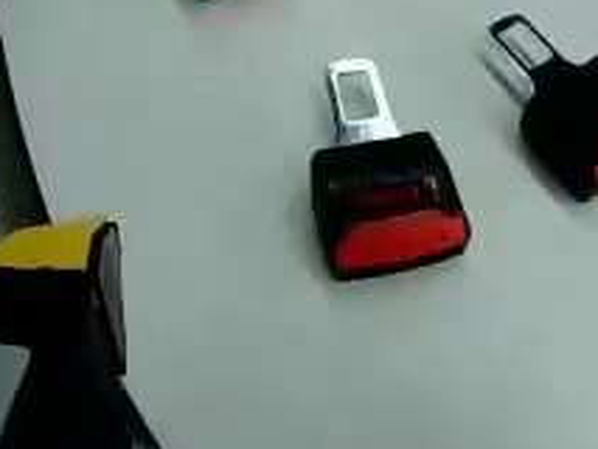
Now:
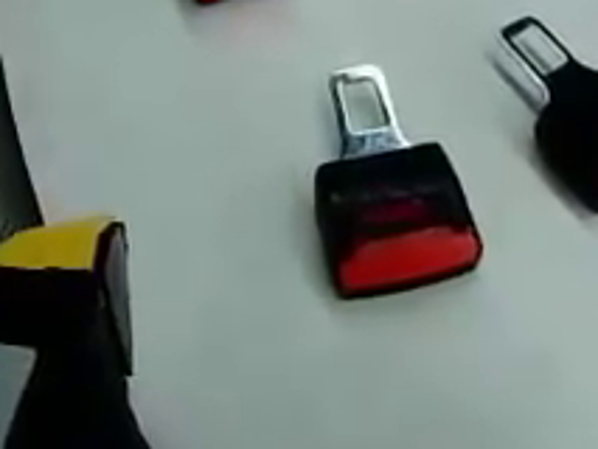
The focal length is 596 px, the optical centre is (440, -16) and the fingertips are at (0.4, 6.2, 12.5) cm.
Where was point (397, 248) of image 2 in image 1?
[389, 230]
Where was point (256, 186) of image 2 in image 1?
[253, 174]
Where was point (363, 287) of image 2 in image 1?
[357, 269]
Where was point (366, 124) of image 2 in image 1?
[359, 115]
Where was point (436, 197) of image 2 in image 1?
[427, 183]
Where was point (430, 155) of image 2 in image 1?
[422, 144]
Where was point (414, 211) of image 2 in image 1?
[405, 195]
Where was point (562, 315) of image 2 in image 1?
[549, 300]
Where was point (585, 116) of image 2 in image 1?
[568, 109]
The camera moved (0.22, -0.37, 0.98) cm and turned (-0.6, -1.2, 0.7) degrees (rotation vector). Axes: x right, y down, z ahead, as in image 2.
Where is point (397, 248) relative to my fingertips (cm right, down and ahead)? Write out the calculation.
Same point in image 1: (389, 230)
Lens distortion: noticeable, but triangulation still works here
Without the rotation = (389, 230) rotated by (0.6, 1.2, -0.7) degrees = (405, 223)
Shift in y = 223 - 248 = -25 px
Pixels from centre = 223 - (-16) = 239 px
Depth = (focal length · move down - pixels from centre · move ahead) / shift = (596 · (-0.37) - 239 · 0.98) / (-25) = (-220.52 - 234.22) / (-25) = -454.74 / (-25) = 18.2 cm
Right of the camera ≈ -1.4 cm
Down from the camera ≈ 8.7 cm
Offset = (right, down, depth) - fingertips = (-1.4, 8.7, 18.2) - (0.4, 6.2, 12.5) = (-1.8, 2.5, 5.7) cm
Between the fingers? no
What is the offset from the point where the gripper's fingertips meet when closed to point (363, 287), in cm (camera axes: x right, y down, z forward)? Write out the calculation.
Same point in image 1: (357, 269)
Lens distortion: too large to triangulate
Depth ≈ 17.6 cm
Right of the camera ≈ -2.5 cm
Down from the camera ≈ 9.9 cm
Offset = (right, down, depth) - fingertips = (-2.5, 9.9, 17.6) - (0.4, 6.2, 12.5) = (-2.9, 3.7, 5.1) cm
Between the fingers? no
